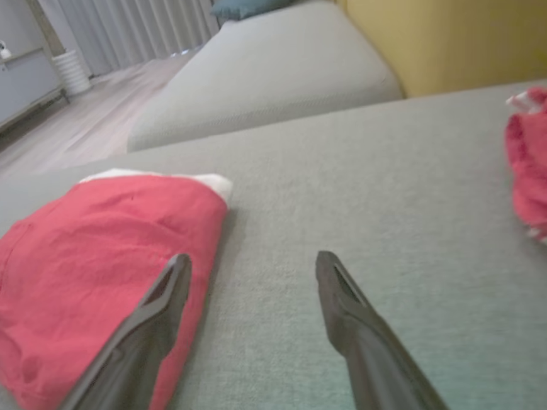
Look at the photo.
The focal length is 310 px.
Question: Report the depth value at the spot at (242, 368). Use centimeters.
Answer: 15.2 cm

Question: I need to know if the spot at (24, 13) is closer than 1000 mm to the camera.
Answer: nope

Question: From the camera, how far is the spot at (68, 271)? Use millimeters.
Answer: 176 mm

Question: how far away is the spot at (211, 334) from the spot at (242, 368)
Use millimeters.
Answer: 28 mm

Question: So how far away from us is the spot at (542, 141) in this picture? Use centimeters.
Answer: 19.1 cm

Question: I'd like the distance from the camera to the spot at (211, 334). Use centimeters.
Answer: 16.9 cm

